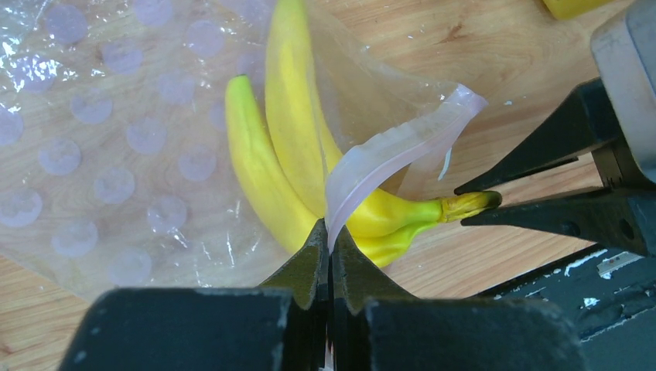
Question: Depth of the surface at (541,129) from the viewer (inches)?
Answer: 5.9in

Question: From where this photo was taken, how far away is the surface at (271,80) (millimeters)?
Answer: 202mm

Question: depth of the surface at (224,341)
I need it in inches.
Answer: 1.2in

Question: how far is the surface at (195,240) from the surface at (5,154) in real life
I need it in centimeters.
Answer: 13.5cm

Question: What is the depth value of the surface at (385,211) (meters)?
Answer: 0.191m

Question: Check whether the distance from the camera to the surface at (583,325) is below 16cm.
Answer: no

